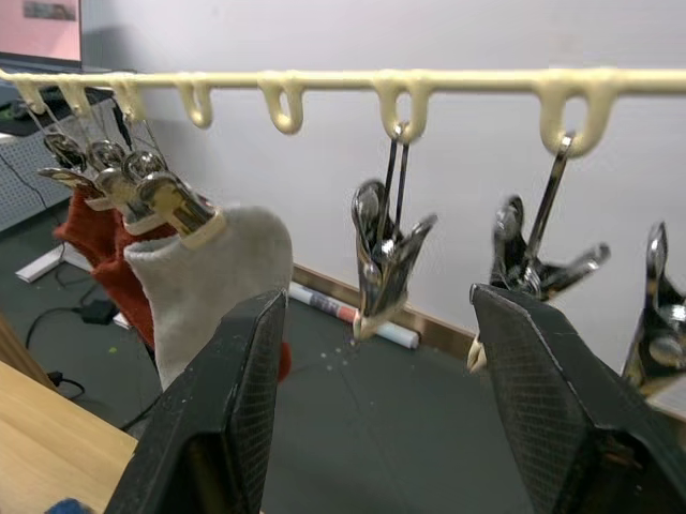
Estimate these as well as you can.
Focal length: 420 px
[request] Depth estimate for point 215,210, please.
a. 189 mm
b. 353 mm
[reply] a
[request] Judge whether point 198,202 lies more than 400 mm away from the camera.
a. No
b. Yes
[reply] a
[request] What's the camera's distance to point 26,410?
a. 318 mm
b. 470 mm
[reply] a
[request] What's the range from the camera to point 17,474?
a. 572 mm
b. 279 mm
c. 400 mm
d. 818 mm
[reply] b
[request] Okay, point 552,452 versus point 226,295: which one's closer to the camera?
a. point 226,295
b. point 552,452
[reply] b
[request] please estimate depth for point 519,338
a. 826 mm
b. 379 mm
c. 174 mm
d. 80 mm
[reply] d
